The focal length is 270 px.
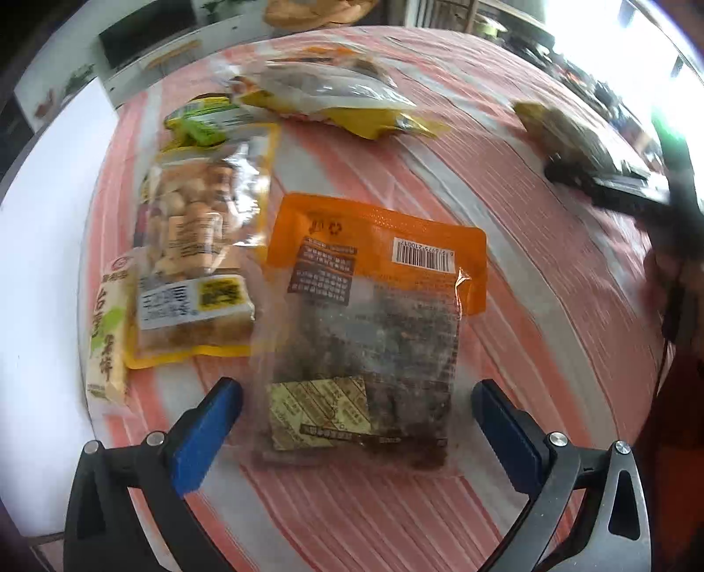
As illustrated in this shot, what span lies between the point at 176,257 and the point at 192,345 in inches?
1.73

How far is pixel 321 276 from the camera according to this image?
0.117m

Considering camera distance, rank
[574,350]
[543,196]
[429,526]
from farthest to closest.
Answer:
[543,196]
[574,350]
[429,526]

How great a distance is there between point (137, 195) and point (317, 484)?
0.249 meters

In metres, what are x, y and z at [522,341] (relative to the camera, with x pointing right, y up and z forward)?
(0.092, -0.022, 0.129)

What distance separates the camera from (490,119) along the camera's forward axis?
208mm

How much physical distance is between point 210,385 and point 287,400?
4.5 cm

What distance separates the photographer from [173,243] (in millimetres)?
113

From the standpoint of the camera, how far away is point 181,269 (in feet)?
0.362

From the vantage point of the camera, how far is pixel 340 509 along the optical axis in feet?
0.325

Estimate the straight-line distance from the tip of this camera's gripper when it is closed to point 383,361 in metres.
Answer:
0.025

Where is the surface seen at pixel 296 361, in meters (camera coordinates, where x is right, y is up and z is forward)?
(-0.025, -0.025, 0.109)

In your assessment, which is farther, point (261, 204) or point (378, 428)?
point (261, 204)

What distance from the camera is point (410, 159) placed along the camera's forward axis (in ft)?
0.568

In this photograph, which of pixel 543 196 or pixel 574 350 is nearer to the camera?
pixel 574 350

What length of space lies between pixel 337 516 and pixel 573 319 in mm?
179

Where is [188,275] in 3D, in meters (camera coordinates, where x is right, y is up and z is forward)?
(-0.080, 0.013, 0.110)

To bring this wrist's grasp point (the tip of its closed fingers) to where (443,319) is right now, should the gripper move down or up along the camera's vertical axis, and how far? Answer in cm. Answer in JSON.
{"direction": "up", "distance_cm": 2.7}

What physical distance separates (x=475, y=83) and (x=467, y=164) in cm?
20.9

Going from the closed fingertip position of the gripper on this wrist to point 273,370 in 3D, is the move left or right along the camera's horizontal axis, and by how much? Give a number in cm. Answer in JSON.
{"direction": "left", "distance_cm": 3.5}

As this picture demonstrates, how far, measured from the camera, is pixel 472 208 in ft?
0.523

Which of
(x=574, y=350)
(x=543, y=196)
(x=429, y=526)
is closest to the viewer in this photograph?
(x=429, y=526)

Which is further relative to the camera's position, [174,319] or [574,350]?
[574,350]

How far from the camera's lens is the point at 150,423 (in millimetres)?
106

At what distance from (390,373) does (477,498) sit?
0.277 feet

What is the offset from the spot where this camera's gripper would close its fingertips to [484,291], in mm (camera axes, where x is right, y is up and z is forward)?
(68, 40, 2)

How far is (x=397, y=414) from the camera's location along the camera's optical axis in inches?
4.19
